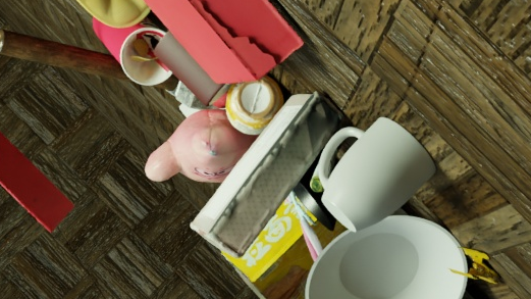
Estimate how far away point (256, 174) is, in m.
0.92
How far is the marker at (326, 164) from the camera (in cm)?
94.3
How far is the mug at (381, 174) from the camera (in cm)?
85.3
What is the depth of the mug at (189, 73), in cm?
104.3
